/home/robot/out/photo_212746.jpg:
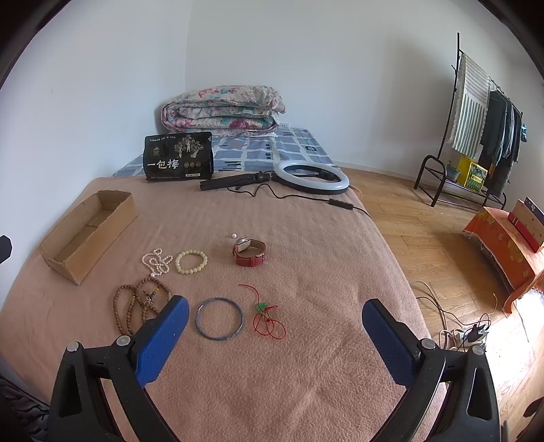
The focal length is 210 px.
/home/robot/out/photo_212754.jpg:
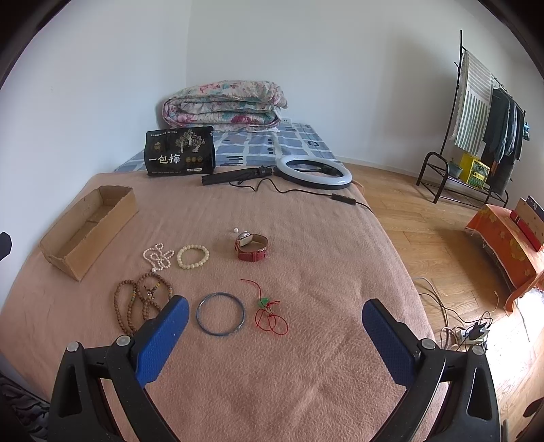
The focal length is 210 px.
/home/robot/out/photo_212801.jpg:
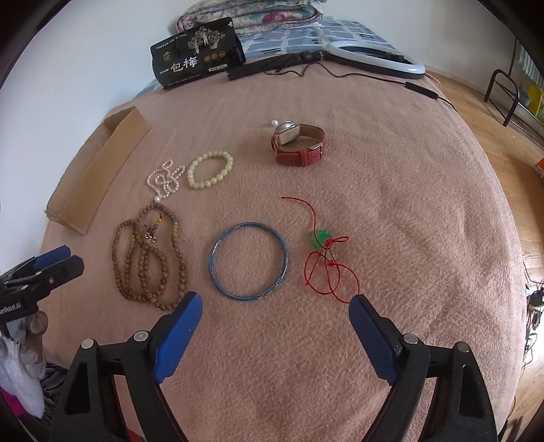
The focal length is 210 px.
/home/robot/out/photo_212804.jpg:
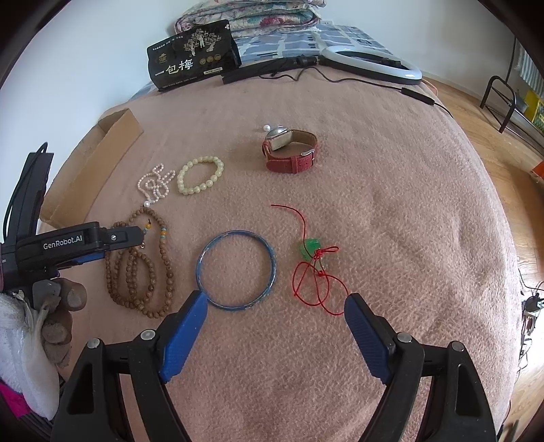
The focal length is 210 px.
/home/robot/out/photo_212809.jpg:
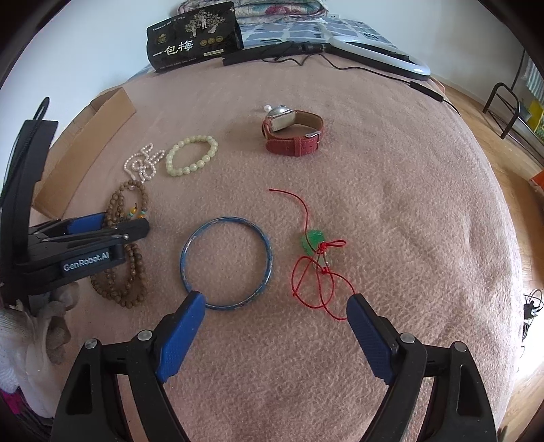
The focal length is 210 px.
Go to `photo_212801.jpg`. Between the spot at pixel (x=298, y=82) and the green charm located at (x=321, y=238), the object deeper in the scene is the spot at pixel (x=298, y=82).
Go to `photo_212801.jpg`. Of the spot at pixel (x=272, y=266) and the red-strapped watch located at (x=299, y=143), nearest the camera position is the spot at pixel (x=272, y=266).
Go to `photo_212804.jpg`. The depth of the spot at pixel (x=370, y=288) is 14.9 cm.
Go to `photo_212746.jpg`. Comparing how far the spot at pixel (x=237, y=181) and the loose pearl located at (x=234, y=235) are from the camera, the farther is the spot at pixel (x=237, y=181).
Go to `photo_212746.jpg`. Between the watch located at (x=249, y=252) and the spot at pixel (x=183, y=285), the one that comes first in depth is the spot at pixel (x=183, y=285).
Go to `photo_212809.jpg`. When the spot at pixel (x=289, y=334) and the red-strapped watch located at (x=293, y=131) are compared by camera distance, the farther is the red-strapped watch located at (x=293, y=131).
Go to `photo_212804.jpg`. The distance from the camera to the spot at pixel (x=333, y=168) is 20.4 cm.
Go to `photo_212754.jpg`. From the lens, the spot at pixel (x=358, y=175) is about 155.5 cm away.
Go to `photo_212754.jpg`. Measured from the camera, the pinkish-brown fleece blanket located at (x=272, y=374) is 21.9 cm away.
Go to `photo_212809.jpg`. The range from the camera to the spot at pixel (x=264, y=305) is 13.5 cm.
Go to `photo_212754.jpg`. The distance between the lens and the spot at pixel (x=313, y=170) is 68.1 cm.
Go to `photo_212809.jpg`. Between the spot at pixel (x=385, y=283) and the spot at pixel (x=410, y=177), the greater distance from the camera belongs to the spot at pixel (x=410, y=177).
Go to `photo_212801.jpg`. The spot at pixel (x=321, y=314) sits 15.1 cm from the camera.
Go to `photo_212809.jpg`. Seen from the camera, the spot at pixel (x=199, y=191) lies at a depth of 17.7 cm.
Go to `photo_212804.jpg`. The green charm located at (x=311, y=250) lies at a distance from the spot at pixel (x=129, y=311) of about 19.5 cm.
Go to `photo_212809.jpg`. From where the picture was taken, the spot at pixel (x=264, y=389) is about 11.2 cm away.
